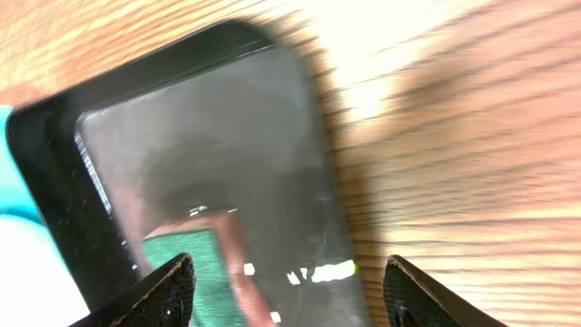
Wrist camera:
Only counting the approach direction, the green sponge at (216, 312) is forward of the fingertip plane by 5.6cm.
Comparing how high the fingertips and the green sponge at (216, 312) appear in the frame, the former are higher.
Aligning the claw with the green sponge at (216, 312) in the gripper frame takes 4.5cm to the left and 9.1cm down.
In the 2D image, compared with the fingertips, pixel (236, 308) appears lower.
